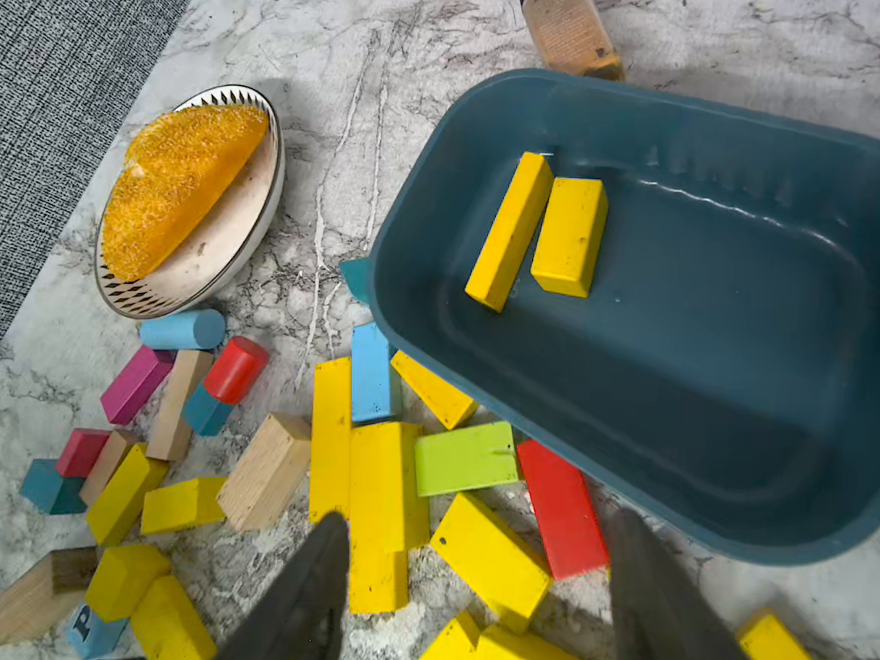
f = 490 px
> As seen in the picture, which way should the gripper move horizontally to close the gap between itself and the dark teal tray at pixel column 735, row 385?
Right.
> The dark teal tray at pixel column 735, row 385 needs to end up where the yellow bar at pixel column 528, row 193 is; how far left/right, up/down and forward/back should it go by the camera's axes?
Left: 9.9 cm, then up: 9.6 cm, then forward: 4.9 cm.
